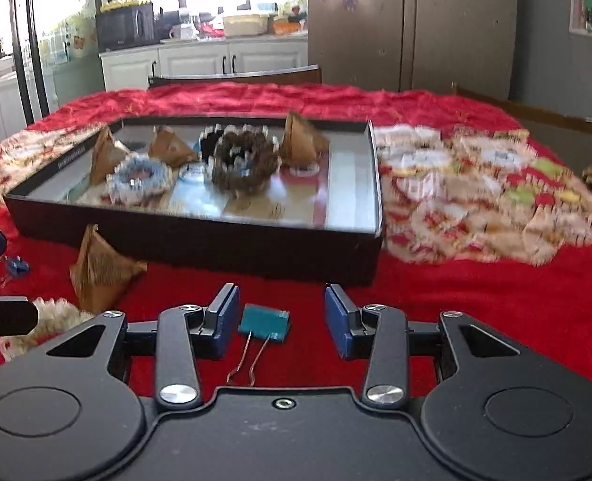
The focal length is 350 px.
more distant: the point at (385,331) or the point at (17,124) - The point at (17,124).
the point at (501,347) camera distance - 70 millimetres.
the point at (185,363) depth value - 70 millimetres.
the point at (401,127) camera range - 449 millimetres.
